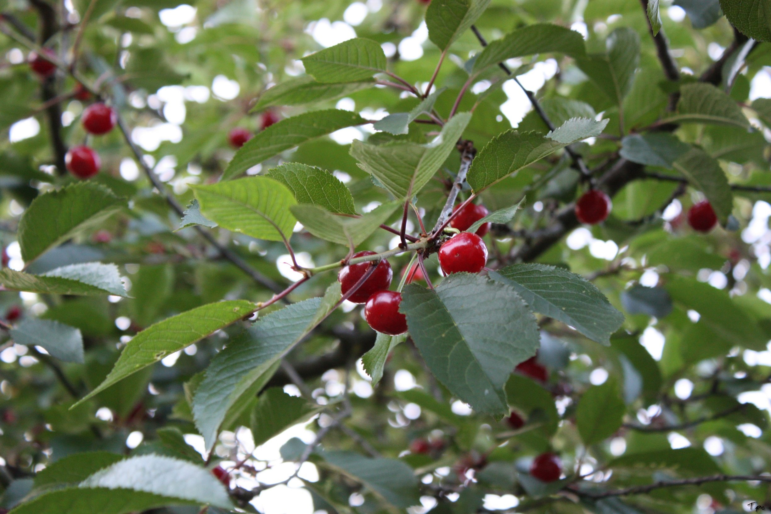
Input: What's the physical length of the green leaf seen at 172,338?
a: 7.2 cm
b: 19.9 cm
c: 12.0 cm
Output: a
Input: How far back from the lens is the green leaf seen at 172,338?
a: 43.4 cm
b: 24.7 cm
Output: b
